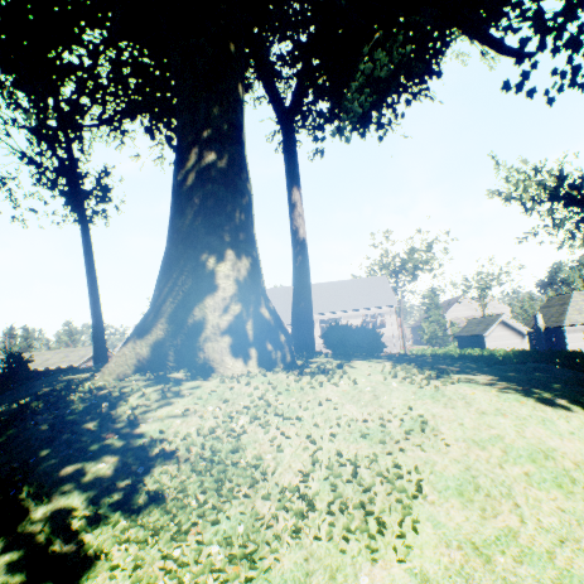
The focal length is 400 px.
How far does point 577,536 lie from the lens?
12.3 ft

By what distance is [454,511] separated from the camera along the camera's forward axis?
4.12 metres

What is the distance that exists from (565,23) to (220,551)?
1480 centimetres

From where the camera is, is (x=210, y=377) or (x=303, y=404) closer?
(x=303, y=404)

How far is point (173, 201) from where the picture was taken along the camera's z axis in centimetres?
957

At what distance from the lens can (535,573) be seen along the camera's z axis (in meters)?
3.29

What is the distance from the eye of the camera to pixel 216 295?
8.82 meters

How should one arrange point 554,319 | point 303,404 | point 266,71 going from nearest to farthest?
point 303,404
point 266,71
point 554,319

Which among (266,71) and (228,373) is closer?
(228,373)

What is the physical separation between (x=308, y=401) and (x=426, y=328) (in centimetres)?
7049

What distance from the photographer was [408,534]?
3820mm

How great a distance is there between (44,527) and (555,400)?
318 inches

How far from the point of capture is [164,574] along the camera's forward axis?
3614 millimetres

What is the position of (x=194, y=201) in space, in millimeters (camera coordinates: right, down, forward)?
(-2182, -2030, 9118)

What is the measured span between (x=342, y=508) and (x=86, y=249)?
69.8 ft

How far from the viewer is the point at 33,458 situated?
633 centimetres

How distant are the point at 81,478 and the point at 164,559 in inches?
89.9

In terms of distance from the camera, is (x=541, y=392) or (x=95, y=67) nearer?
(x=541, y=392)

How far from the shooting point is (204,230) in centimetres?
903

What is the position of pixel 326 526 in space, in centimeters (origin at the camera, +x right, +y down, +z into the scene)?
(34, 234, 397)

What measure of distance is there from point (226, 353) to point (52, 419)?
344cm

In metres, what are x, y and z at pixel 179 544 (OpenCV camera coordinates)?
(-1.07, 2.41, 3.81)

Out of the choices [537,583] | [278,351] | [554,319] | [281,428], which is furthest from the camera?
[554,319]
